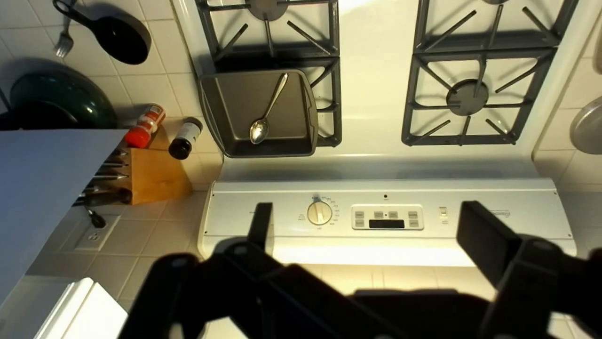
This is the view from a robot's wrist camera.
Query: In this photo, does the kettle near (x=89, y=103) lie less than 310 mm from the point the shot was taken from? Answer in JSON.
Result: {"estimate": false}
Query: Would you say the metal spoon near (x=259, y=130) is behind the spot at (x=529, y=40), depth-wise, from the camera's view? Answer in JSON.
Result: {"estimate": true}
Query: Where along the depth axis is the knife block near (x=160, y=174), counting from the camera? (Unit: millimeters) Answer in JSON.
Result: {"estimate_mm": 818}
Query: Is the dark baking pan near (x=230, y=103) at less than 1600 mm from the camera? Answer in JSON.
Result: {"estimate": true}
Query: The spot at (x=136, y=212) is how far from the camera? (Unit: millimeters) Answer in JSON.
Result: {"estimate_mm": 956}
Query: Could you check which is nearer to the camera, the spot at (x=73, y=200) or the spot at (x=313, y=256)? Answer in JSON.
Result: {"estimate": "spot at (x=73, y=200)"}
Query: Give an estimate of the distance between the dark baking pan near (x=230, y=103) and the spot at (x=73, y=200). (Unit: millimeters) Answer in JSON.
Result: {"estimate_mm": 370}
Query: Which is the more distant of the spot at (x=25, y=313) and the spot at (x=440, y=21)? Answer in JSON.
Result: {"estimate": "spot at (x=440, y=21)"}
